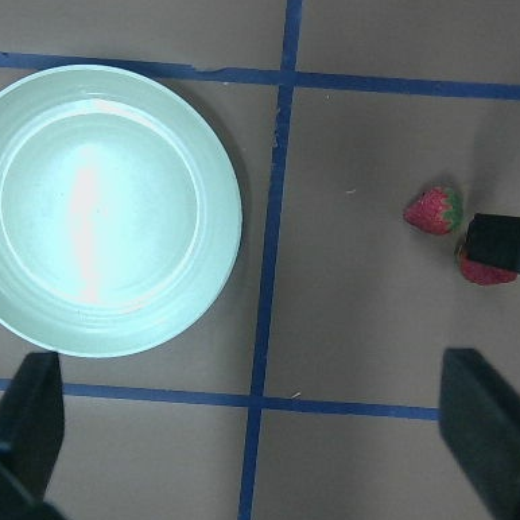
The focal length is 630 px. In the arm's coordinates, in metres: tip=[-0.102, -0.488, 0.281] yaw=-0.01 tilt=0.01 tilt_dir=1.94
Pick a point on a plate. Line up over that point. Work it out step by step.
Plate: at (93, 205)
Spot straight below the gripper: (233, 192)
Offset right in the picture ≈ -0.096 m
Offset up in the picture ≈ -0.009 m
Picture right, in the arm's axes = (cos(yaw), sin(yaw)) = (cos(-0.01), sin(-0.01)) = (1.000, -0.010)
Picture up, in the arm's axes = (-sin(yaw), cos(yaw)) = (0.010, 1.000)
Move = offset right · picture right + offset up · picture up = -0.096 · (1.000, -0.010) + (-0.009) · (0.010, 1.000) = (-0.096, -0.008) m
Target = tip + move = (-0.102, -0.488) + (-0.096, -0.008) = (-0.198, -0.496) m
Distance to move = √((-0.096)² + (-0.008)²) = 0.096 m
Lined up already (within 0.02 m)? 0.096 ≥ 0.02, so no
